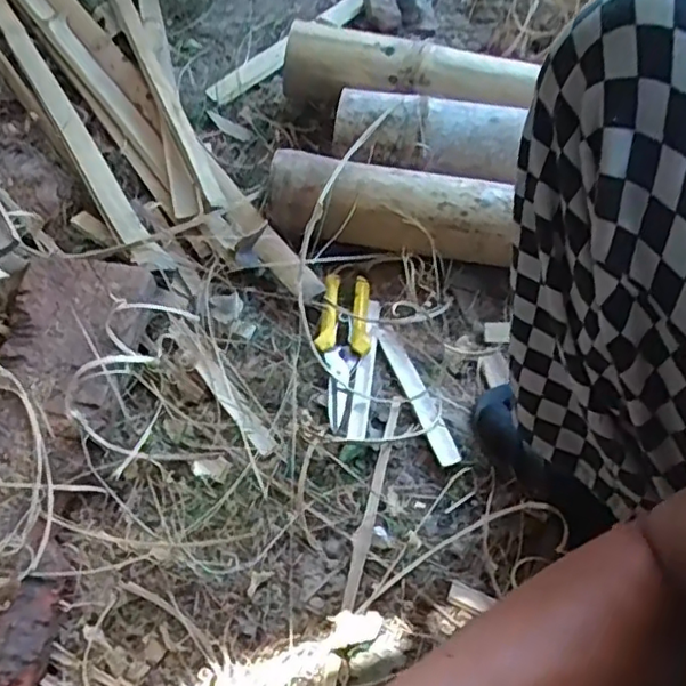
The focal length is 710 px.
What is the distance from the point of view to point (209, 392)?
67.1cm

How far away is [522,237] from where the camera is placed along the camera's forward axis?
48.4 cm

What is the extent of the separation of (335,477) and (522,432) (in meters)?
0.18

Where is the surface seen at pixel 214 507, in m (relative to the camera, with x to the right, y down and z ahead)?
(-0.111, 0.142, 0.613)

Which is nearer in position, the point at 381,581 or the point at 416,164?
the point at 381,581

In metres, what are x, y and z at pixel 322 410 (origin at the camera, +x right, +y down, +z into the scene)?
(-0.020, 0.065, 0.681)

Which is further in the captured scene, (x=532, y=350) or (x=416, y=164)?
(x=416, y=164)

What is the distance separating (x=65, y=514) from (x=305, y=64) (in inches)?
21.24

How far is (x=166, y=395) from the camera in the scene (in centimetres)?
66.4

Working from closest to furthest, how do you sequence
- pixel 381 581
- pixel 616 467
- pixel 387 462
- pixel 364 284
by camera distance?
pixel 616 467 < pixel 381 581 < pixel 387 462 < pixel 364 284

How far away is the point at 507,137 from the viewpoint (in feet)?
2.44

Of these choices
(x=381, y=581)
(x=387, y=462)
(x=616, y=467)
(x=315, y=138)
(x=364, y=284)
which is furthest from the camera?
(x=315, y=138)

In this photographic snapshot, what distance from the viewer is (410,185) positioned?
0.72m

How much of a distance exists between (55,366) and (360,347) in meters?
0.28

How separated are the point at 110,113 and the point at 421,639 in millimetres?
649

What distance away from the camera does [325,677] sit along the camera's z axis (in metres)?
0.56

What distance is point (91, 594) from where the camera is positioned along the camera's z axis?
579 millimetres

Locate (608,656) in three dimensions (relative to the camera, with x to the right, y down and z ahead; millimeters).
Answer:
(117, 138, 312)

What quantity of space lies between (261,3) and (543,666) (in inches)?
35.48

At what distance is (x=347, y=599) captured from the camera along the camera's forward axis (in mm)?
590

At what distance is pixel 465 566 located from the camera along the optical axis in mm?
621

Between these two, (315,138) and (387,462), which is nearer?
(387,462)
